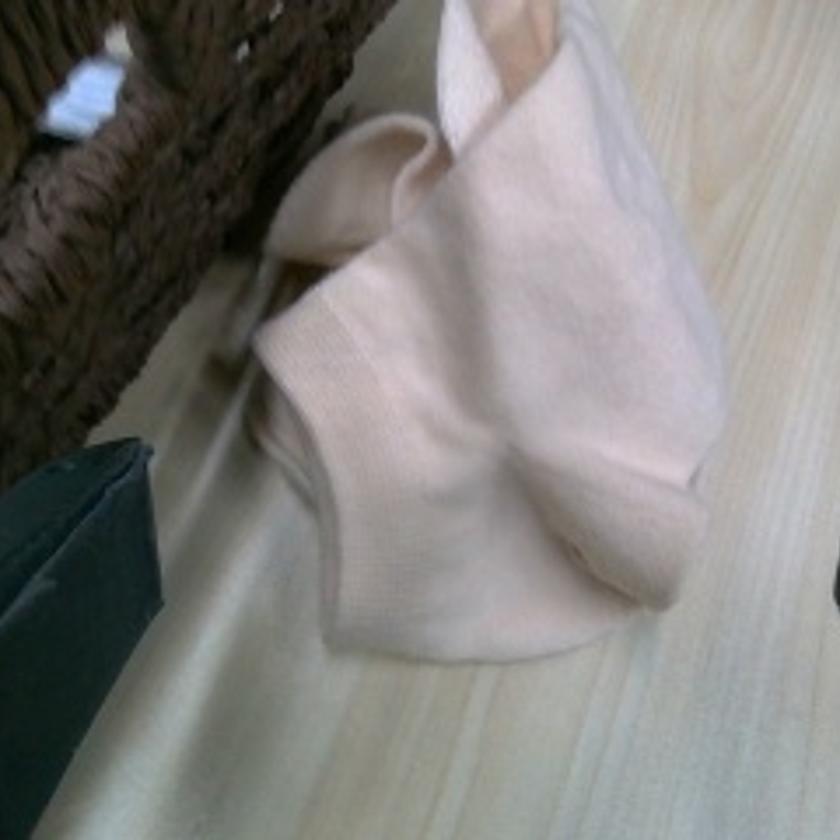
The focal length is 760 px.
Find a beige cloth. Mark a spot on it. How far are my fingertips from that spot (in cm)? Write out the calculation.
Where the fingertips would meet: at (485, 470), depth ≈ 11.4 cm
Beige cloth: at (495, 362), depth ≈ 13.1 cm
Ahead = object depth − fingertip depth = 13.1 − 11.4 = 1.7 cm
Right of the fingertips ≈ 0.3 cm
Down from the fingertips ≈ -1.7 cm
Total distance = √(ahead² + right² + down²) = √(1.7² + 0.3² + (-1.7)²) = 2.4 cm
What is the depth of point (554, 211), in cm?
12.4
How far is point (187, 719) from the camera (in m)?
0.140
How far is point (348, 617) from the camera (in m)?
0.143
